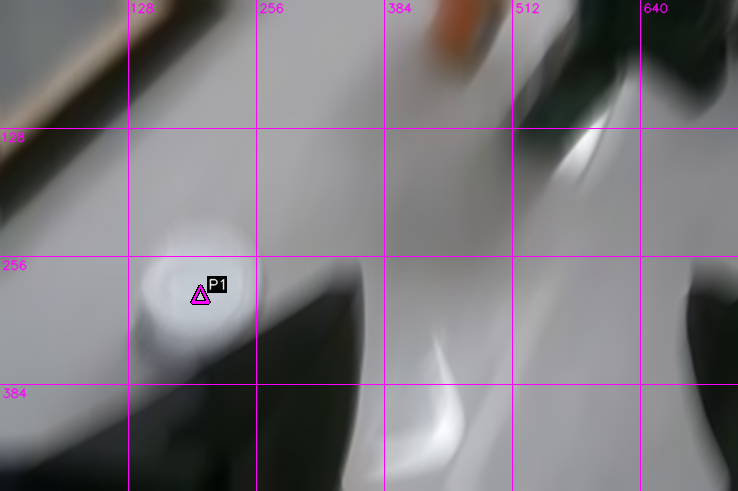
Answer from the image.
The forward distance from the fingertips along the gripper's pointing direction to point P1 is 0.15 m.
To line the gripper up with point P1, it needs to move 0.11 m left.
